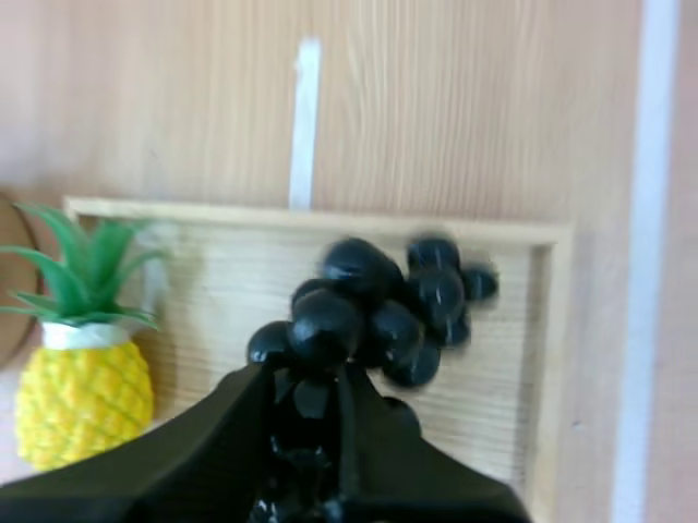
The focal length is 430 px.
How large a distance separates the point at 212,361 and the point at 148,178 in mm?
115

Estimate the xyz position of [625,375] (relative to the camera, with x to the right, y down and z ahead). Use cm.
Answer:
(12.2, 4.9, 18.7)

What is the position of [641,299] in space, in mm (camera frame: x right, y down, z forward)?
(128, 15, 185)

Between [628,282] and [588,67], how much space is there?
0.325 feet

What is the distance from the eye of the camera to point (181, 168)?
24.5 cm

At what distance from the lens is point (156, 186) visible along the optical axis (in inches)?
9.80

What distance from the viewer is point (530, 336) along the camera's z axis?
18.9cm

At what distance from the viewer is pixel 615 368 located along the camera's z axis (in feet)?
0.617

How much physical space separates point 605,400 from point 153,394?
0.232 metres

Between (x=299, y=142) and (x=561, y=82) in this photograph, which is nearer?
(x=561, y=82)

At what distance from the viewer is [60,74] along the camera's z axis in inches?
10.53

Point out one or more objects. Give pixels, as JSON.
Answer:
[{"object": "grapes", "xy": [381, 300]}]

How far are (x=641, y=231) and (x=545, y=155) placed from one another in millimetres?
53

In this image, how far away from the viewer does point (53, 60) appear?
0.269 m

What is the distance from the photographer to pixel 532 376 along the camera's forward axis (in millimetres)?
190

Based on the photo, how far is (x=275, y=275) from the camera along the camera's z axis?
0.220 m

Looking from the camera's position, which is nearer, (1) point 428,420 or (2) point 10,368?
(1) point 428,420
